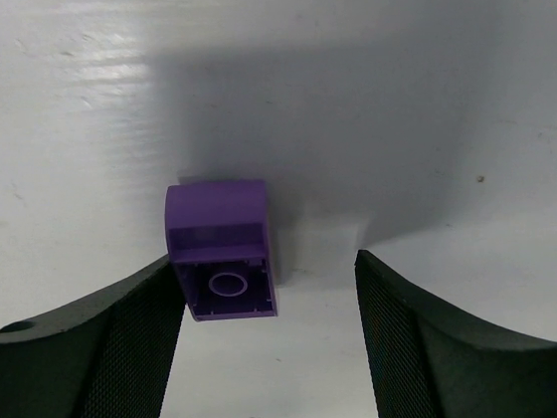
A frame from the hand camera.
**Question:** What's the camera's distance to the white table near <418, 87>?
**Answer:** About 4.3 inches.

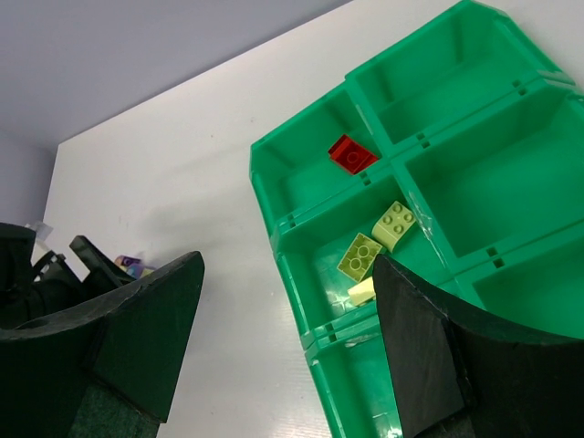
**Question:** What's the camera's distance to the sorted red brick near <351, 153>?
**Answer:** About 15.8 inches.

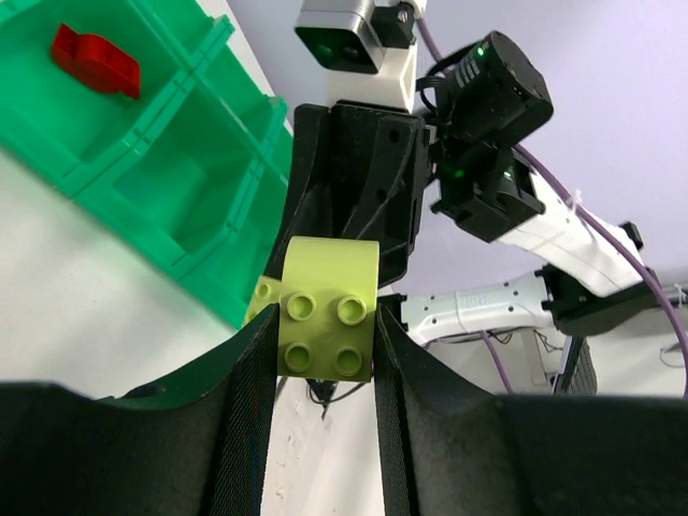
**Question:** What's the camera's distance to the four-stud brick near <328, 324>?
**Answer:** About 5.3 inches.

